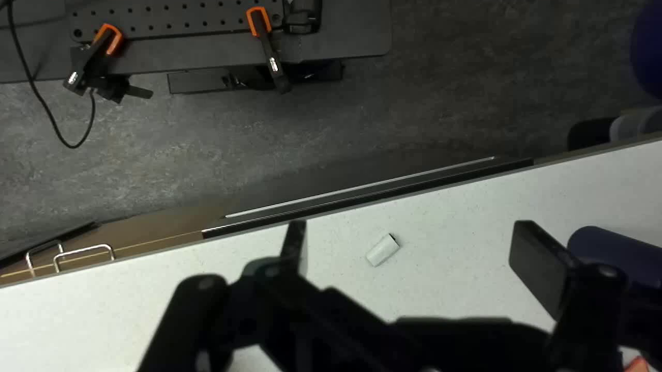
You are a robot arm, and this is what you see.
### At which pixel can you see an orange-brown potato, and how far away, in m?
I can't spot any orange-brown potato.

### Where in the image can you see the small white tube?
(383,249)

